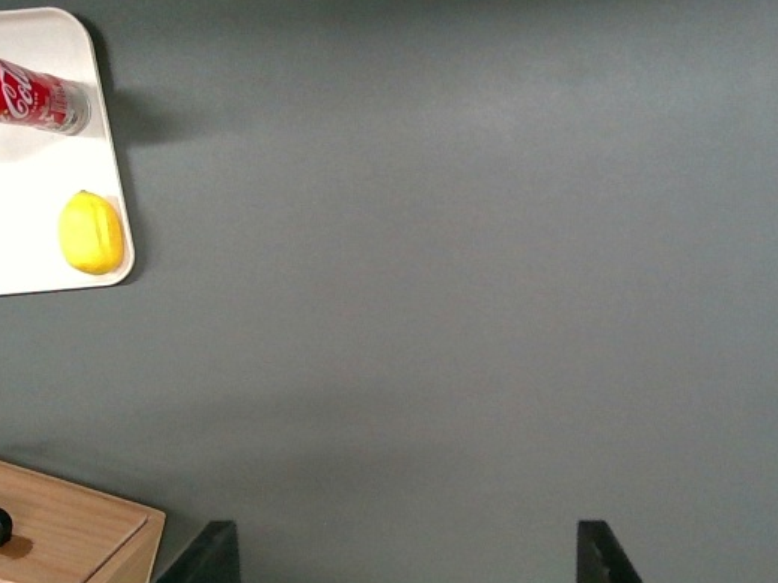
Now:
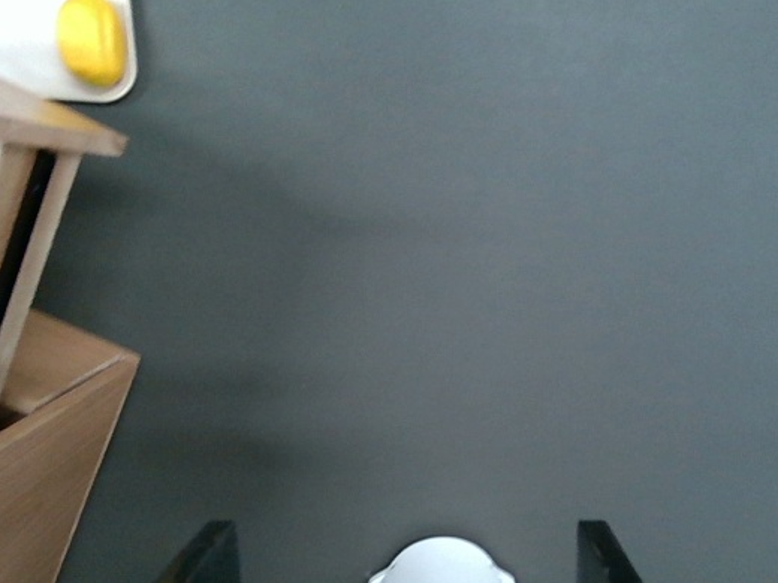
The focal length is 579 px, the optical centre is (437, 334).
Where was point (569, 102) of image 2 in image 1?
[548, 222]
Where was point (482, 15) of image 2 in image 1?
[451, 155]
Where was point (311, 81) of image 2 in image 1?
[296, 238]
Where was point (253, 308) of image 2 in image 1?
[267, 455]
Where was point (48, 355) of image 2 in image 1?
[76, 530]
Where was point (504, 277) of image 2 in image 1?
[509, 396]
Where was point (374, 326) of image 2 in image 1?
[387, 459]
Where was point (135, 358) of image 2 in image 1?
[161, 515]
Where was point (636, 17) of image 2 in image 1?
[603, 133]
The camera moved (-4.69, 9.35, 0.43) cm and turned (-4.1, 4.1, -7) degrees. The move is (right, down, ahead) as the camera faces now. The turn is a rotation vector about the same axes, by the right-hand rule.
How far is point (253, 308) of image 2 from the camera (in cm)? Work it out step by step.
Match in image 1: (267, 455)
Lens distortion: small
Without the rotation = (267, 455) rotated by (4.1, -4.1, 7) degrees = (212, 391)
Parallax in y = 391 - 308 = 83 px
Pixels from centre = 391 - 334 = 57 px
Depth = (focal length * move down - pixels from centre * move ahead) / parallax = (579 * 9.35 - 57 * 0.43) / 83 = (5413.65 - 24.51) / 83 = 5389.14 / 83 = 64.9 cm
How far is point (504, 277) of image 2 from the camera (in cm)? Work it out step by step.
Match in image 1: (509, 396)
Lens distortion: small
Without the rotation = (509, 396) rotated by (4.1, -4.1, 7) degrees = (462, 360)
Parallax in y = 360 - 277 = 83 px
Pixels from centre = 360 - 334 = 26 px
Depth = (focal length * move down - pixels from centre * move ahead) / parallax = (579 * 9.35 - 26 * 0.43) / 83 = (5413.65 - 11.18) / 83 = 5402.47 / 83 = 65.1 cm
